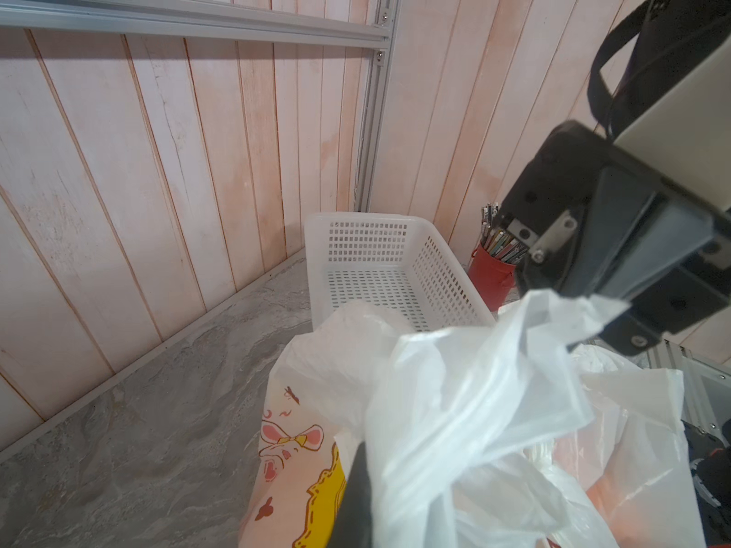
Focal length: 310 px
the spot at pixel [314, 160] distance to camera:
64.4 cm
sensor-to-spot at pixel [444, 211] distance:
75.5 cm
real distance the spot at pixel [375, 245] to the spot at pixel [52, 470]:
52.8 cm
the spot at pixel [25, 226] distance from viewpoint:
31.6 cm
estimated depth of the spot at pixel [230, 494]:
33.7 cm
